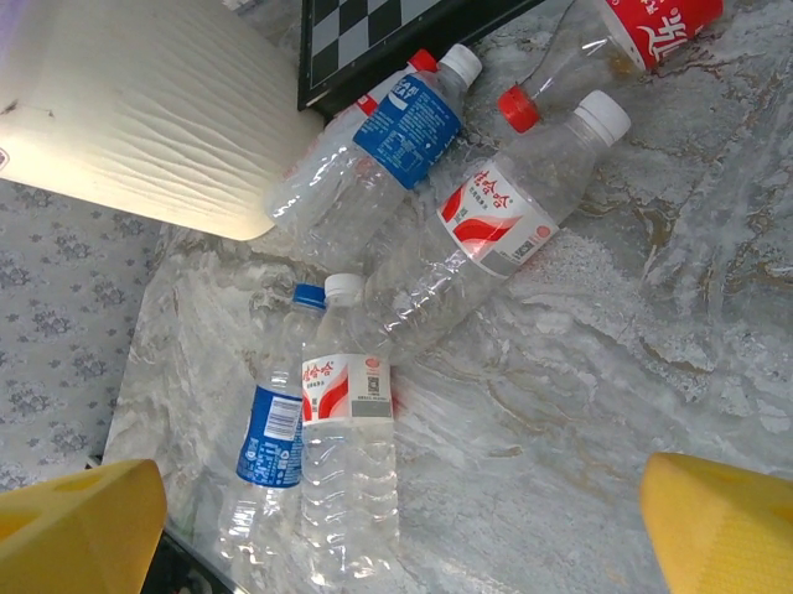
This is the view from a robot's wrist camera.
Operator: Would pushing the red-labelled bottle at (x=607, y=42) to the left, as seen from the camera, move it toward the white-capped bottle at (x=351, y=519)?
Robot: yes
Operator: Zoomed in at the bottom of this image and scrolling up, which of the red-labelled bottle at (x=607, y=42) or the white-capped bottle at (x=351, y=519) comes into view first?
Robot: the white-capped bottle
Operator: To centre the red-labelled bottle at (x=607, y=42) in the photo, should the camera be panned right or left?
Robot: right
